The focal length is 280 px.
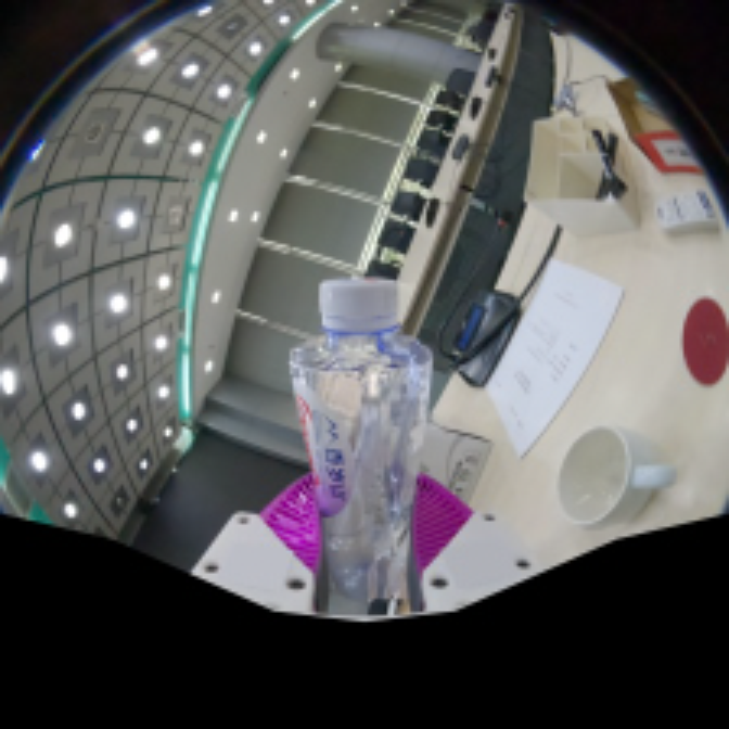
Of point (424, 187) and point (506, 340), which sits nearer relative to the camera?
point (506, 340)

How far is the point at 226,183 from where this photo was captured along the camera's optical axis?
256.6 cm

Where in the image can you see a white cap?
[359,304]

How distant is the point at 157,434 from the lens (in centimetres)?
301.3

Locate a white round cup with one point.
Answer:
(606, 480)

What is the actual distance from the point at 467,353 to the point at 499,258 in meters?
1.628

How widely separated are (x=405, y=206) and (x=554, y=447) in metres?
4.775

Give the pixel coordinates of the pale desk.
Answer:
(652, 408)

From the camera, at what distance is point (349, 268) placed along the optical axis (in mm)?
4912

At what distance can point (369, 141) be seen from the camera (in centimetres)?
418.3

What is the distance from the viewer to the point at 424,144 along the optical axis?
3.924m

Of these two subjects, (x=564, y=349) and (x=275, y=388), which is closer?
(x=564, y=349)

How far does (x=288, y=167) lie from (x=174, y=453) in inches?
209.55

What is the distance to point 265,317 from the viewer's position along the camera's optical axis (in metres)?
5.092

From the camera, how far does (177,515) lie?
2.752m

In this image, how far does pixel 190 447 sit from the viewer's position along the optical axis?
382.4cm

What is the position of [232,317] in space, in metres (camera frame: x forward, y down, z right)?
(4.784, -0.840, -2.454)

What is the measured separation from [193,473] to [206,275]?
2875mm

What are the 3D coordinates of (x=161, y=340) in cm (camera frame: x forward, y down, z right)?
(265.0, -26.5, -237.4)

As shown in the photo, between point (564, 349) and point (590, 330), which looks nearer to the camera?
point (590, 330)
